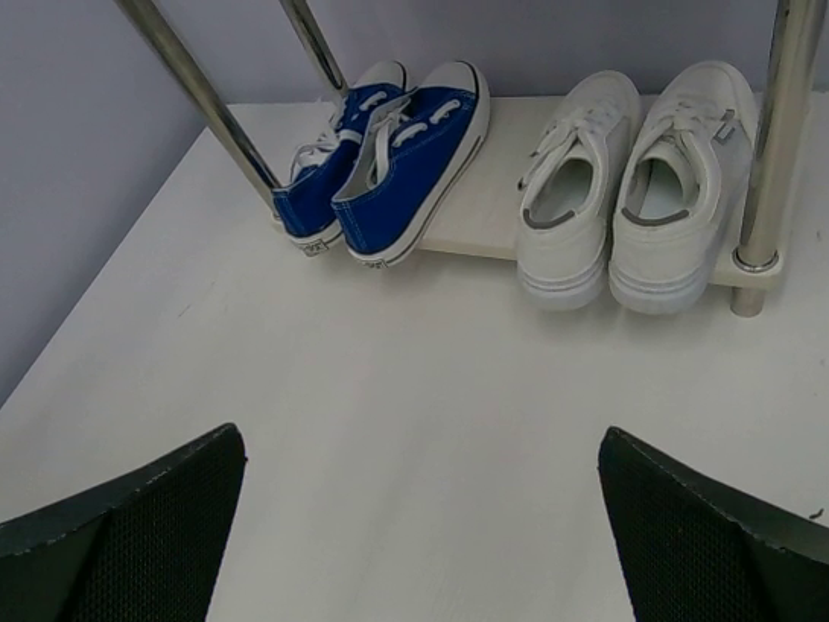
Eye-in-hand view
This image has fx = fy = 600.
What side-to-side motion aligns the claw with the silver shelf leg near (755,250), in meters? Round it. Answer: Right: 0.23 m
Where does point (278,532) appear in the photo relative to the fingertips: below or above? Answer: Below
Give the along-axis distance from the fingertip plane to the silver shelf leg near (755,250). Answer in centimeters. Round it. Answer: Roughly 25 cm
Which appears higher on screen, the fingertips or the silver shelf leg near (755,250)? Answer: The silver shelf leg near (755,250)
